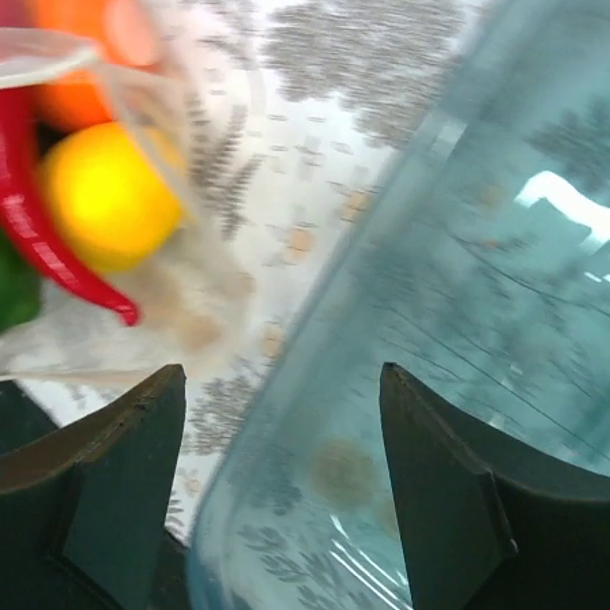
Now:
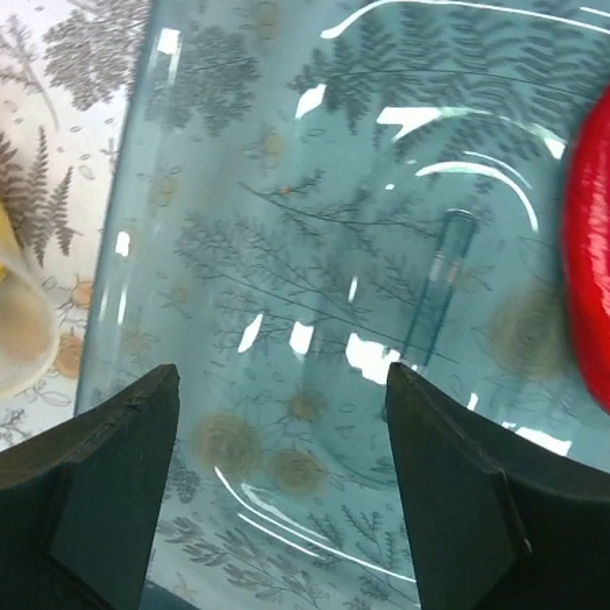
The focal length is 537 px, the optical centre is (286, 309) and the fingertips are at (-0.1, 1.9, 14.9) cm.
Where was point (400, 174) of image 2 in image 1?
out of view
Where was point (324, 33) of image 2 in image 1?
[585, 95]
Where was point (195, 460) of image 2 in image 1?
[302, 478]
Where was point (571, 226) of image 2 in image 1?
out of view
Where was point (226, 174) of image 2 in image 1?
[427, 209]
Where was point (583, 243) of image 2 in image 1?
out of view
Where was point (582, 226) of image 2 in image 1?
out of view
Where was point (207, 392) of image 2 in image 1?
[337, 417]
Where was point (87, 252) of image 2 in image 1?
[250, 244]
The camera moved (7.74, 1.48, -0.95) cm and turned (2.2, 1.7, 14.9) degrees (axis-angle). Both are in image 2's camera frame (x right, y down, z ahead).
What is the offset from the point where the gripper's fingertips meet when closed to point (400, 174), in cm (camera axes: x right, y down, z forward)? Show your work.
Same point in image 1: out of view, so can't triangulate
Depth ~ 24.6 cm
Right of the camera = (x - centre x) * depth / focal length = (400 - 286) * 24.6 / 537 = 5.2 cm
Down from the camera = (y - centre y) * depth / focal length = (174 - 309) * 24.6 / 537 = -6.2 cm
Offset = (right, down, depth) - fingertips = (5.2, -6.2, 24.6) - (-0.1, 1.9, 14.9) = (5.3, -8.1, 9.7) cm
Between the fingers? no
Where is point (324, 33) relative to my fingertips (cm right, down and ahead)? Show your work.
Same point in image 1: (585, 95)
Lens distortion: small
With the camera's turn undone = (585, 95) rotated by (-2.2, -1.7, -14.9) degrees = (500, 56)
Disparity in x = 500 - 324 = 176 px
Pixels from centre = 500 - 286 = 214 px
Depth = (focal length * move right - pixels from centre * move ahead) / disparity = (537 * 7.74 - 214 * (-0.95)) / 176 = (4156.38 - (-203.3)) / 176 = 4359.68 / 176 = 24.8 cm
Right of the camera ~ 1.8 cm
Down from the camera ~ -12.9 cm
Offset = (right, down, depth) - fingertips = (1.8, -12.9, 24.8) - (-0.1, 1.9, 14.9) = (1.9, -14.8, 9.9) cm
Between the fingers? no
